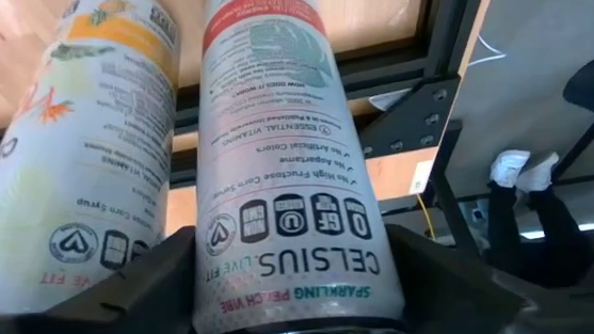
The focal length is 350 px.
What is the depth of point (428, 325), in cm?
8.9
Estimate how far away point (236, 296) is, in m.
0.079
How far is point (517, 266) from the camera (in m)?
1.538
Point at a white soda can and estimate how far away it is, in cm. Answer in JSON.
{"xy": [66, 217], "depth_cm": 9.1}
